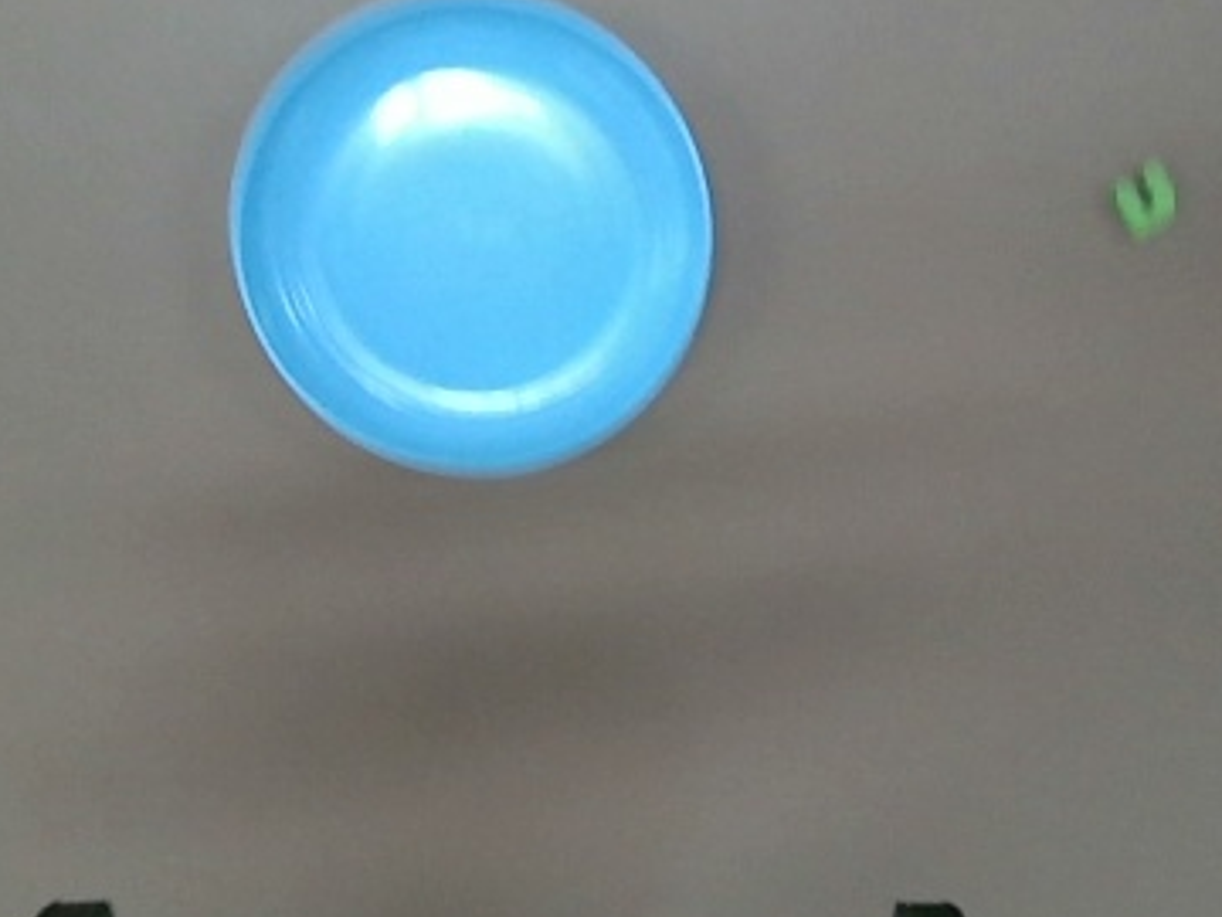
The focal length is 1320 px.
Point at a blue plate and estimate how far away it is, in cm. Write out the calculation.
Position in the image: (473, 232)
Edges: (229, 232), (714, 232)
Apparent size = 714 - 229 = 485 px
Physical size ≈ 20.0 cm
Distance = focal length × physical size / apparent size = 1320 × 20.0 / 485 = 54.4 cm
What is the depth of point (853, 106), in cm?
56.3
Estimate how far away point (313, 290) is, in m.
0.558
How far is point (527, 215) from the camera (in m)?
0.561
